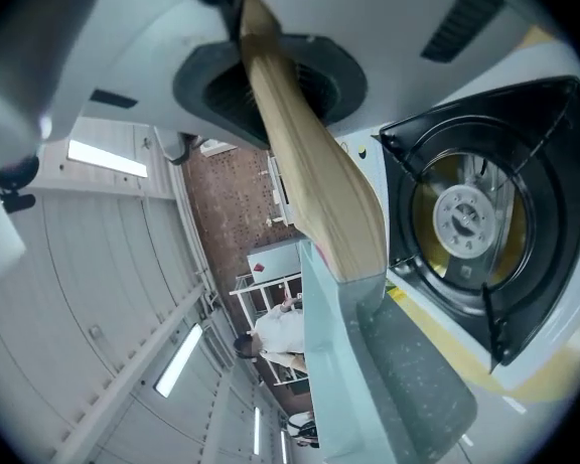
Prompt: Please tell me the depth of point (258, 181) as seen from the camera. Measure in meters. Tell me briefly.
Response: Measured from the camera, point (258, 181) is 2.63 m away.

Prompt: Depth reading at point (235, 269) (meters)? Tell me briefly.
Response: The range from the camera to point (235, 269) is 2.85 m.

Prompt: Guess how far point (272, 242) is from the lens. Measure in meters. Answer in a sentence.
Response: The distance from the camera to point (272, 242) comes out to 2.82 m.

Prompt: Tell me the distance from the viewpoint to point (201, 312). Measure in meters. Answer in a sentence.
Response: From the viewpoint of this photo, point (201, 312) is 2.55 m away.

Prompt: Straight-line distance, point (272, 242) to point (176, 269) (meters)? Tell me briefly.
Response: Point (272, 242) and point (176, 269) are 1.82 m apart.

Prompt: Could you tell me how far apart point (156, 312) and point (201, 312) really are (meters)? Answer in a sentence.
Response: Taking depth into account, point (156, 312) and point (201, 312) are 1.11 m apart.

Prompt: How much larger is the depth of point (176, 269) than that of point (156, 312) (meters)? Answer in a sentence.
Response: How much farther point (176, 269) is than point (156, 312) from the camera: 0.66 m.

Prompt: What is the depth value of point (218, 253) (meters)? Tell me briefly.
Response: Point (218, 253) sits 2.76 m from the camera.

